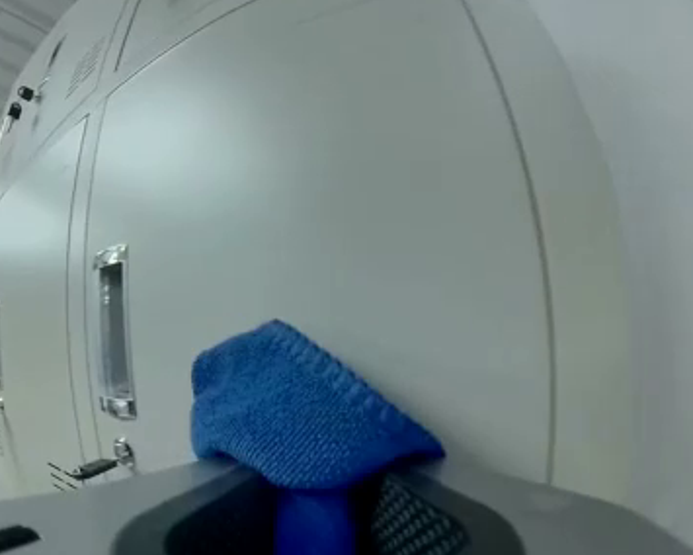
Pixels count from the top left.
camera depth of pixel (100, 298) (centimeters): 16
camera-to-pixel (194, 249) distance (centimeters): 14
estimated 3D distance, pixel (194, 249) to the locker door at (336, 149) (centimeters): 8
